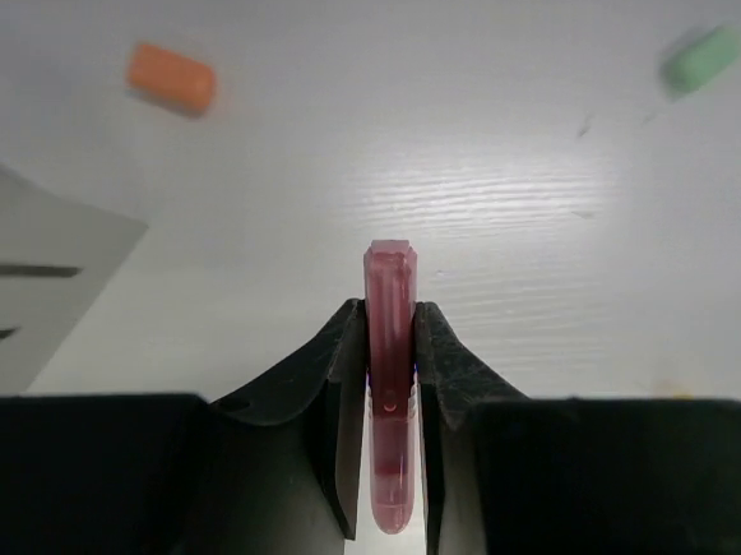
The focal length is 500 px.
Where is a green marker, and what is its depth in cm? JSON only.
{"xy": [690, 69], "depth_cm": 29.9}
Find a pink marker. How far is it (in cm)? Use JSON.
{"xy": [389, 262], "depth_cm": 12.3}
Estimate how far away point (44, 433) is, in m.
0.03
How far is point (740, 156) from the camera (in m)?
0.32
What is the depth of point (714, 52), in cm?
29.9
